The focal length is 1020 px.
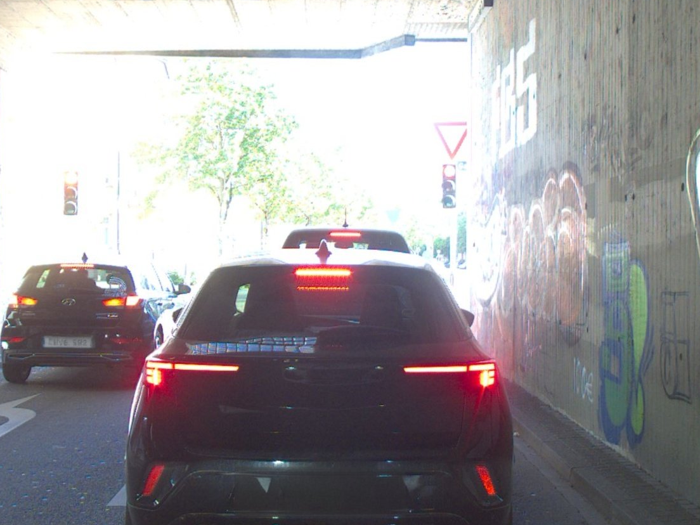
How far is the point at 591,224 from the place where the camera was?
8541mm

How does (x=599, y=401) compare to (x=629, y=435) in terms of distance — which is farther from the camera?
(x=599, y=401)

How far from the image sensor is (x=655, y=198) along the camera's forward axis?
22.7ft

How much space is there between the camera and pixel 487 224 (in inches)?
560

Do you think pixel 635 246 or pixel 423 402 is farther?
pixel 635 246

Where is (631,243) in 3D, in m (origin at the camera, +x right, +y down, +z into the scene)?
(2.06, -0.13, 7.46)

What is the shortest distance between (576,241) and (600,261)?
859 millimetres

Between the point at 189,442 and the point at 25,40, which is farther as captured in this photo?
the point at 25,40

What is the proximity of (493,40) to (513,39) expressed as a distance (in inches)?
65.1

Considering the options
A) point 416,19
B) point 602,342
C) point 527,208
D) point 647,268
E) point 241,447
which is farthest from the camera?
point 416,19

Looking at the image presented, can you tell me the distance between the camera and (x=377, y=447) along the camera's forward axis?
4216 mm

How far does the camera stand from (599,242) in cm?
839

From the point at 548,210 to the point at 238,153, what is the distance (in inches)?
1794

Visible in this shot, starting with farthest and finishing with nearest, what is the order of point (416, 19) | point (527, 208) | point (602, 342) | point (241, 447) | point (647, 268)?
point (416, 19) → point (527, 208) → point (602, 342) → point (647, 268) → point (241, 447)

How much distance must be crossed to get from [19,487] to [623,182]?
4744 mm

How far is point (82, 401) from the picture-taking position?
1078cm

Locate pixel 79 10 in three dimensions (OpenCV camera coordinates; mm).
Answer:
(-3810, -3386, 14472)

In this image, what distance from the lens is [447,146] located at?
64.4ft

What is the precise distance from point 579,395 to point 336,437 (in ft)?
17.1

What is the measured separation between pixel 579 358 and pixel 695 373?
111 inches

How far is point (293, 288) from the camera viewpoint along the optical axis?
15.3ft

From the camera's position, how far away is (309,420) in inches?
166

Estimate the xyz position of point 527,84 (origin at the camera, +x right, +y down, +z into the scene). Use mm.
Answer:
(1977, -1890, 11344)
